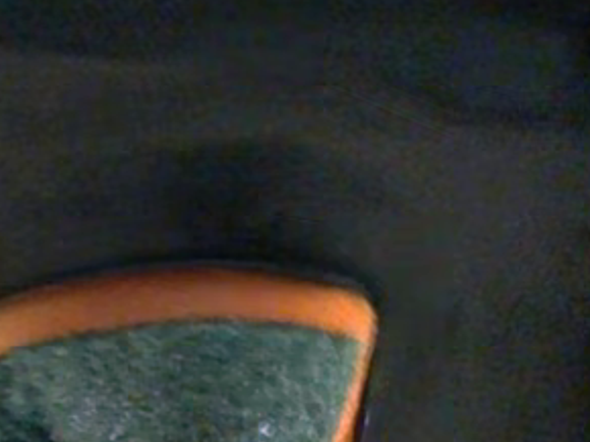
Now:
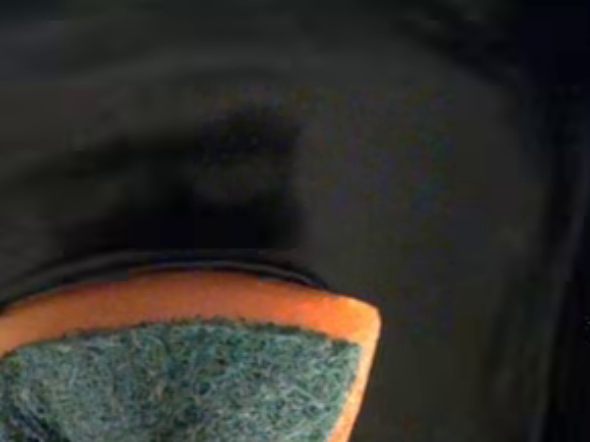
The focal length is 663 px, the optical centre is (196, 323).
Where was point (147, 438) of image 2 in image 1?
moved
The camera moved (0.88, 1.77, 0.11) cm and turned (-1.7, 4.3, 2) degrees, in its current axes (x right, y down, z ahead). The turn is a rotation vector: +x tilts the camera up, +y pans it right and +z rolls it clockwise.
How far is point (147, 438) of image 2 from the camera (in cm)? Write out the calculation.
Same point in image 1: it moved, so can't triangulate
Estimated depth ≈ 8.7 cm
